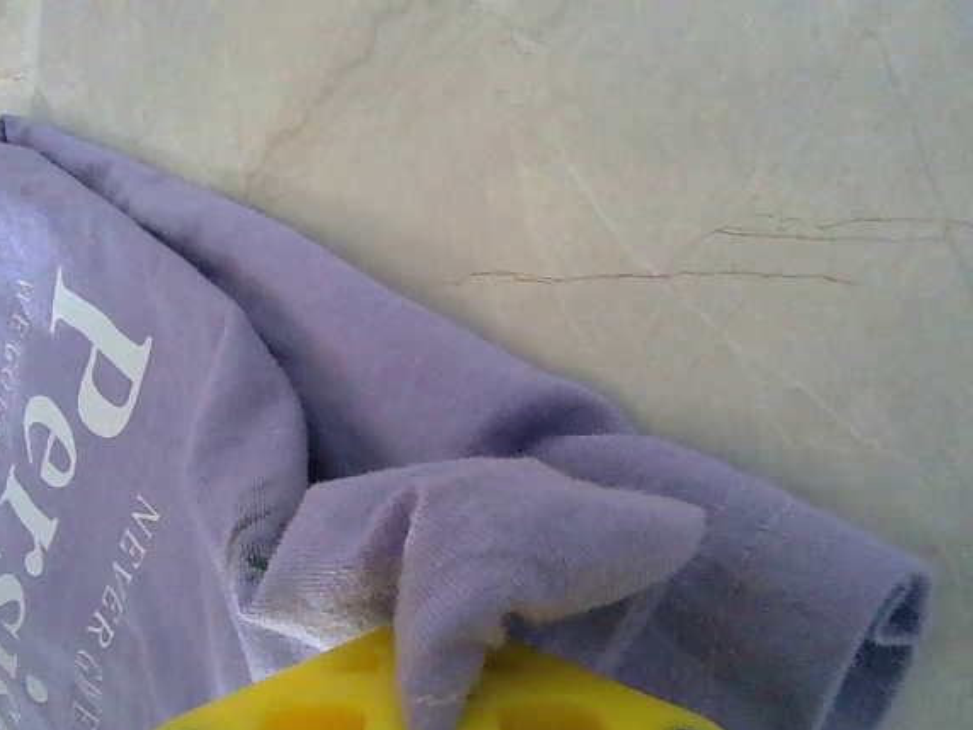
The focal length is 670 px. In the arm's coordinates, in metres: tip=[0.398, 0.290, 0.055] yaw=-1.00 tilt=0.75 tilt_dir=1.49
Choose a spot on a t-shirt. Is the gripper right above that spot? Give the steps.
T-shirt: pixel (140, 426)
Spot straight below the gripper: (558, 591)
Offset right in the image ≈ -0.114 m
Offset up in the image ≈ 0.029 m
Image right, in the arm's axes = (cos(yaw), sin(yaw)) = (cos(-1.00), sin(-1.00)) = (0.540, -0.841)
Image up, in the arm's axes = (-sin(yaw), cos(yaw)) = (0.841, 0.540)
Move = offset right × image right + offset up × image up = -0.114 × (0.540, -0.841) + 0.029 × (0.841, 0.540) = (-0.037, 0.112) m
New position = tip + move = (0.398, 0.290) + (-0.037, 0.112) = (0.361, 0.402) m
Distance to move = √((-0.037)² + 0.112²) = 0.118 m
Lined up (within 0.02 m)? 0.118 ≥ 0.02, so no
